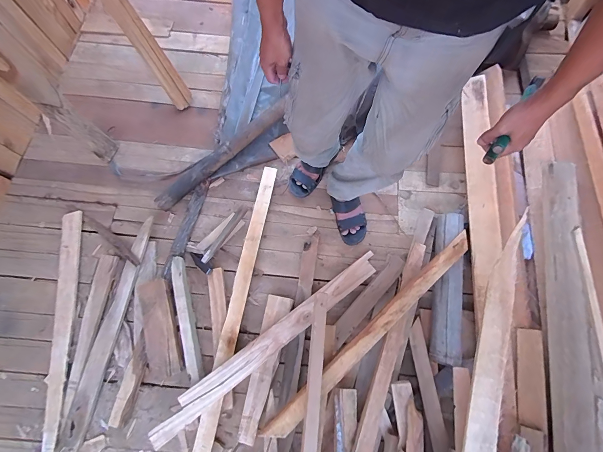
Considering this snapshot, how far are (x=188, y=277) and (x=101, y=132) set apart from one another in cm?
65.2

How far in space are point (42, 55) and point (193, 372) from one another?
1.349m

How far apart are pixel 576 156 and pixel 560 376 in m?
0.687

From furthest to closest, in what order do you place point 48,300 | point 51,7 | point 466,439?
point 51,7 > point 48,300 > point 466,439

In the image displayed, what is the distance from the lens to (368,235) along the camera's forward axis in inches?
44.65

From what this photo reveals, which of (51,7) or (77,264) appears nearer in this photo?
(77,264)

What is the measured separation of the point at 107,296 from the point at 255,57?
1089 mm

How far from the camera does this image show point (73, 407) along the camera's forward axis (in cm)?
95.5

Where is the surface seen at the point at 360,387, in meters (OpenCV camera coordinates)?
(0.180, 0.485, 0.969)

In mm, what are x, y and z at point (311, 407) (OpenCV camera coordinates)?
(26, 428, 768)

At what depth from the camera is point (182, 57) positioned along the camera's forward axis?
1.378m

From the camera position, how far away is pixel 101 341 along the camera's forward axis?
39.19 inches

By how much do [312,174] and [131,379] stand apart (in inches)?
34.55

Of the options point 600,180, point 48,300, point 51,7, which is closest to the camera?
point 600,180

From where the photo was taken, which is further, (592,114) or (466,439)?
(592,114)

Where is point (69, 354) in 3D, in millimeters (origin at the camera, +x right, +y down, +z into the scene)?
(-704, 388, 991)

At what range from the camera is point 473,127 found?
1118 mm

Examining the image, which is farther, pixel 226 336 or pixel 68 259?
pixel 68 259

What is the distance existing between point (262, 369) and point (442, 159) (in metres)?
0.997

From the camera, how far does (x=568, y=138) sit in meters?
1.031

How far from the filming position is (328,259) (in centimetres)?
110.7

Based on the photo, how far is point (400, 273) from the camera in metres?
1.028

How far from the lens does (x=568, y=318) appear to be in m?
0.824
